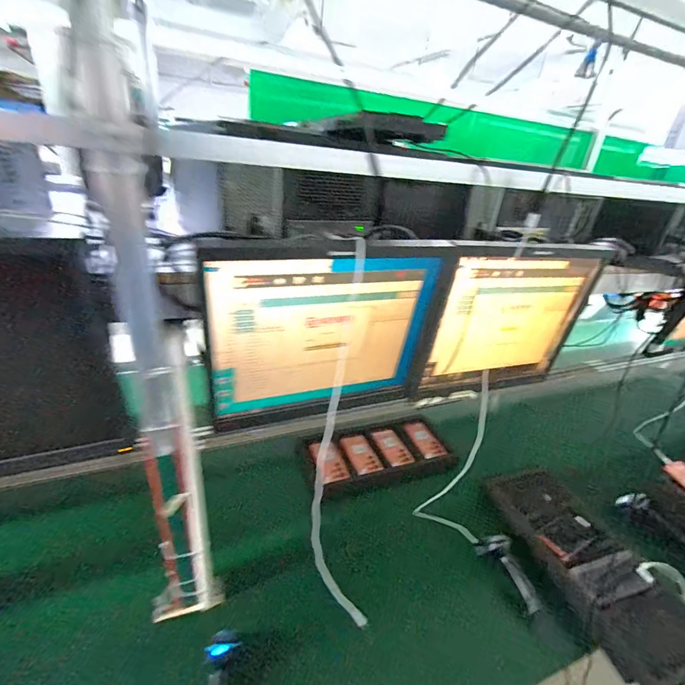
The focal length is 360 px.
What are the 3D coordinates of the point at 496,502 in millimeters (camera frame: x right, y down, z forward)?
(429, 446, 1005)

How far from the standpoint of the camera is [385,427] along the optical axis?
1.225m

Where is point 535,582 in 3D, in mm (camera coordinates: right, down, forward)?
(440, 546, 822)

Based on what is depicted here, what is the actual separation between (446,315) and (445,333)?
1.52 inches

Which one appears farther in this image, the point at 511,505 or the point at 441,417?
the point at 441,417

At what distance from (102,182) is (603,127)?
6.824ft

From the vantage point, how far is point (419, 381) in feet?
2.272

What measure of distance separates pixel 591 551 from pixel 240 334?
3.130 feet

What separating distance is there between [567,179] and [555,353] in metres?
0.375

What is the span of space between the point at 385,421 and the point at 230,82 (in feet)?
4.165

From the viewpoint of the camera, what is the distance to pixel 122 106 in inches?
14.00

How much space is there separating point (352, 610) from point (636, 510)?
2.803ft

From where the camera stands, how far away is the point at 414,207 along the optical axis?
0.649 m

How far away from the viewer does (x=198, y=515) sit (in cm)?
63.7

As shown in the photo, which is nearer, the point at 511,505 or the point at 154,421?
the point at 154,421

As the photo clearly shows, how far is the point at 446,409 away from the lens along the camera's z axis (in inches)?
54.75

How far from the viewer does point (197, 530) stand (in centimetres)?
64.6

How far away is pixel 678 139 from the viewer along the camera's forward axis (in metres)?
0.632

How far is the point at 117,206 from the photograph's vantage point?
38.6 centimetres

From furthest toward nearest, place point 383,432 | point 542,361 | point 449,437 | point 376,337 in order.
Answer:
point 449,437
point 383,432
point 542,361
point 376,337

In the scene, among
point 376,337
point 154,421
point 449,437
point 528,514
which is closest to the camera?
point 154,421

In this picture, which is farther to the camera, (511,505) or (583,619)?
(511,505)

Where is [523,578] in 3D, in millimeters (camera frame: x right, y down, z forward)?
(416, 541, 828)
